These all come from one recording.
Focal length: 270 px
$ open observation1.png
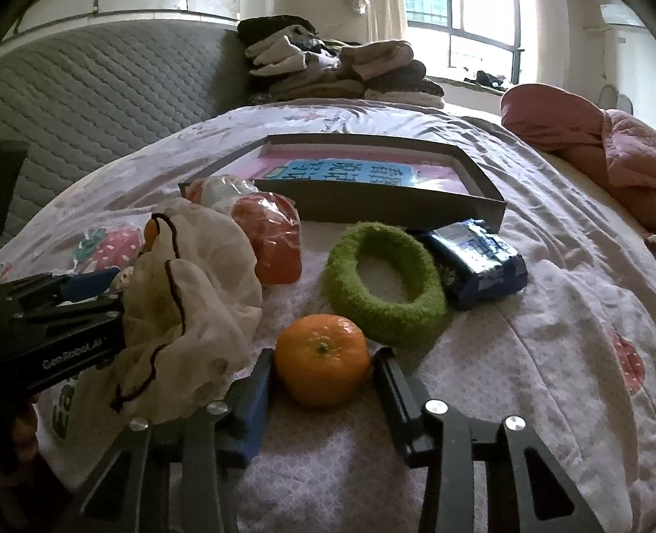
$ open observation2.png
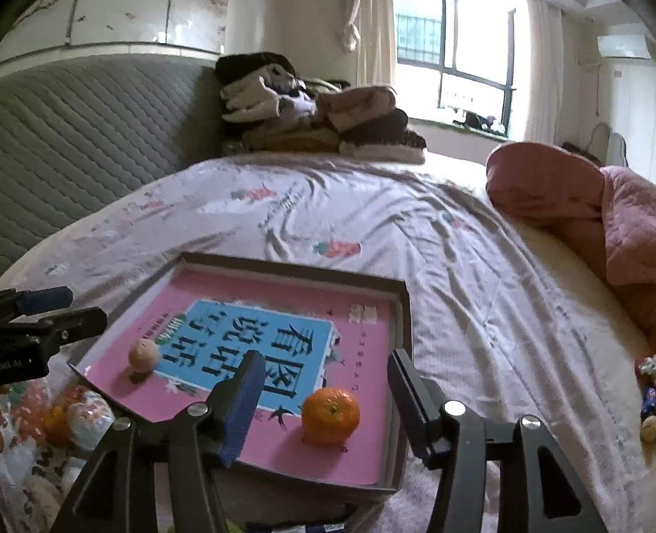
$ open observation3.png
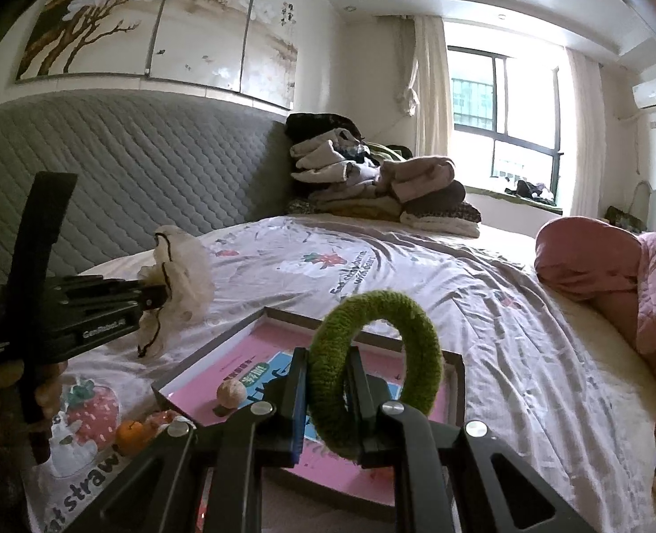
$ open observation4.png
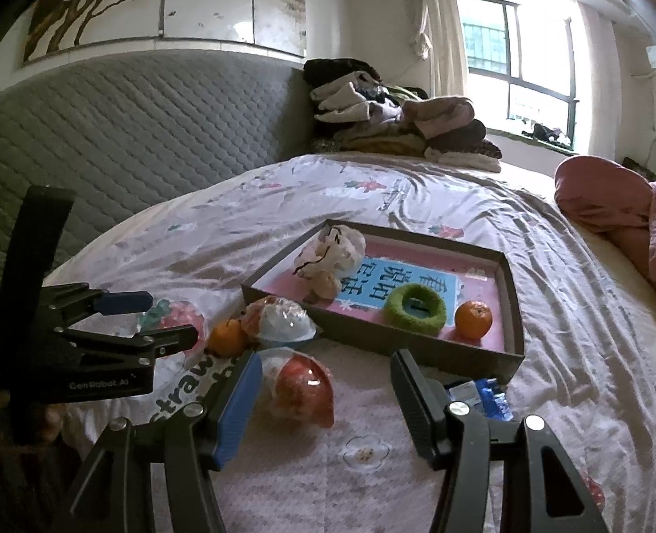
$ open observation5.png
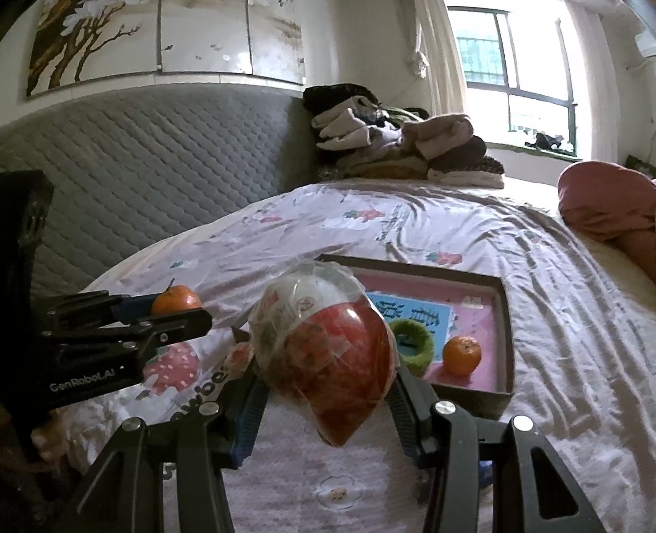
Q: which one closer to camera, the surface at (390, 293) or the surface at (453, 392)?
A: the surface at (453, 392)
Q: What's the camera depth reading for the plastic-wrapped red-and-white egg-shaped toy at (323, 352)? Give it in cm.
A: 8.0 centimetres
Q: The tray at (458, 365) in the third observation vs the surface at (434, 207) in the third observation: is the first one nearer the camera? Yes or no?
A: yes
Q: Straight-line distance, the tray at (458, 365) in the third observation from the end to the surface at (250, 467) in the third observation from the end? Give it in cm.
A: 32.5 centimetres
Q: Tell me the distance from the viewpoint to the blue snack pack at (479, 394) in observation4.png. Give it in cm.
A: 16.7 centimetres
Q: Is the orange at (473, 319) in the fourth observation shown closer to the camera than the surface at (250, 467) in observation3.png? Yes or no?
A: no
